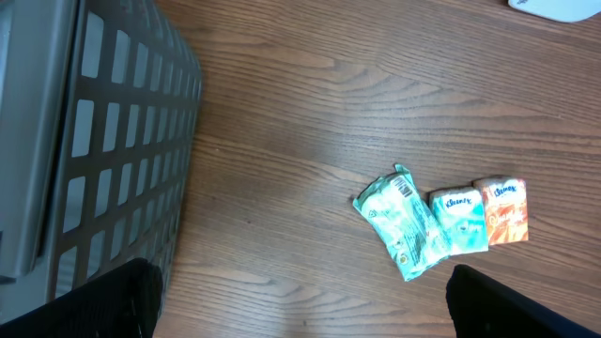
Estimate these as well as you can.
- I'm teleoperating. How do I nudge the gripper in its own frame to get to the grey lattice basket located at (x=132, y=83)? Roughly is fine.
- Left by 95 millimetres, then up by 41 millimetres, then forward by 105 millimetres.
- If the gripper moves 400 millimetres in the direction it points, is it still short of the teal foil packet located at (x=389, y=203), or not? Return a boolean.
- False
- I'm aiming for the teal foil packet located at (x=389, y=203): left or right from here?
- Right.
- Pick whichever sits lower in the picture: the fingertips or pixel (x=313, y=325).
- Pixel (x=313, y=325).
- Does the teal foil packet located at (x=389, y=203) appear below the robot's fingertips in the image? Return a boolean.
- False.
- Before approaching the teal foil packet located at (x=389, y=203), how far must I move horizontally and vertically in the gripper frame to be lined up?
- Right by 102 millimetres, then down by 120 millimetres.
